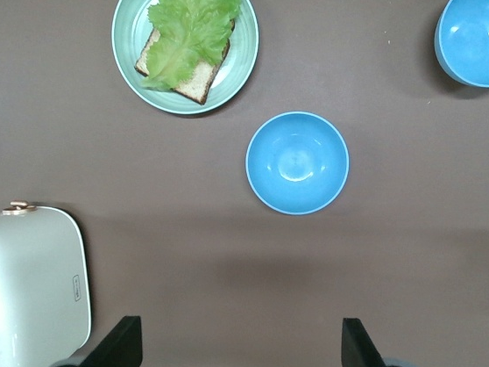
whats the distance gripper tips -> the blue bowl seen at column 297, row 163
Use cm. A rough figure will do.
About 35 centimeters.
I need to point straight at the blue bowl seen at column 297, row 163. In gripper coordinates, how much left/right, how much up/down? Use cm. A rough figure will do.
6 centimeters right / 8 centimeters up.
